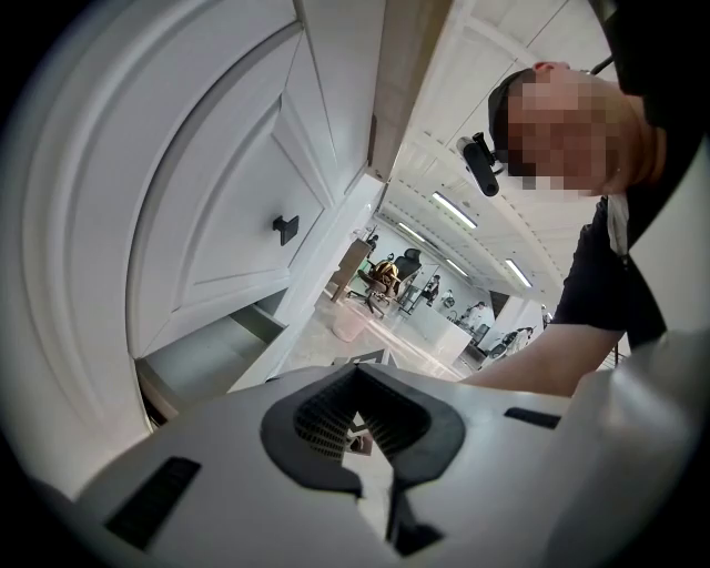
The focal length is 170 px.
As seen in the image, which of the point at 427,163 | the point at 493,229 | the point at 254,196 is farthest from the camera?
the point at 493,229

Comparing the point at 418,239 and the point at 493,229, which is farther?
the point at 418,239

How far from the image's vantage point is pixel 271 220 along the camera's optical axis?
16.3 cm

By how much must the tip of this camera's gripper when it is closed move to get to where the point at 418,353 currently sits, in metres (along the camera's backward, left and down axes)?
(-2.108, -0.888, 0.947)

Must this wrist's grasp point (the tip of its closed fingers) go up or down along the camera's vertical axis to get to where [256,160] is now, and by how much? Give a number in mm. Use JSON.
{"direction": "up", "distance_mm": 138}

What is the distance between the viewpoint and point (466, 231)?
430.3 centimetres

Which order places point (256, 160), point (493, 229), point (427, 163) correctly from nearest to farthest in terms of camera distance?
point (256, 160), point (427, 163), point (493, 229)

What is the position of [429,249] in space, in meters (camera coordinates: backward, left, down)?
(-5.672, -2.644, -1.234)

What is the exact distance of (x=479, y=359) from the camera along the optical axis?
4.898 metres

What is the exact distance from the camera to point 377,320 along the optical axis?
245.6 cm

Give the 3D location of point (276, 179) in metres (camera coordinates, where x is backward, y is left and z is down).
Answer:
(-0.125, 0.069, -0.091)

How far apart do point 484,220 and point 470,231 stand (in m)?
0.902

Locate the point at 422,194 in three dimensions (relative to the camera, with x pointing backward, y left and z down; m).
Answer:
(-4.078, -1.791, -2.411)

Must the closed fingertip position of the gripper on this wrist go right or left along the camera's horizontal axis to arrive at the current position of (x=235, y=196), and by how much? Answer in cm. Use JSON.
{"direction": "left", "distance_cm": 9.1}

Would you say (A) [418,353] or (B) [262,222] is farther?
(A) [418,353]

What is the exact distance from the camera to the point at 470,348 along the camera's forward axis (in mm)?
5367

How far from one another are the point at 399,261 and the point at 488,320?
590.0 cm

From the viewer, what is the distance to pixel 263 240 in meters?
0.172

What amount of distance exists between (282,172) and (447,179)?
12.974ft

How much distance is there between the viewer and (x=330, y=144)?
15.2cm

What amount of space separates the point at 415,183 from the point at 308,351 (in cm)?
446.0

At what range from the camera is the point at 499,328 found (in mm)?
5280

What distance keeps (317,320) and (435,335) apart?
10.446 ft

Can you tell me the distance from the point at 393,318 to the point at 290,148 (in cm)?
328.3

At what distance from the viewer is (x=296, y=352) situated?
0.863 m

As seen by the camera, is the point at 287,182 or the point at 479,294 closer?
the point at 287,182

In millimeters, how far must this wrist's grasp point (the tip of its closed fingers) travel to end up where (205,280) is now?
142
